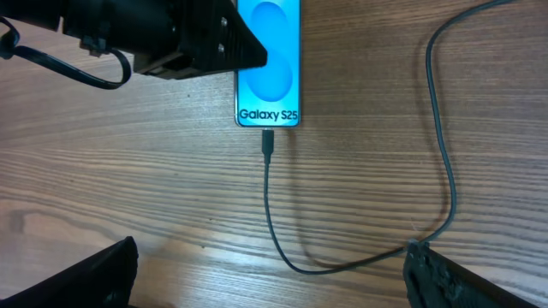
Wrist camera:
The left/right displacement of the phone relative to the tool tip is 5 mm to the left.
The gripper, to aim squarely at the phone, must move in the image up.
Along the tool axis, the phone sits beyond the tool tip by 207 mm.
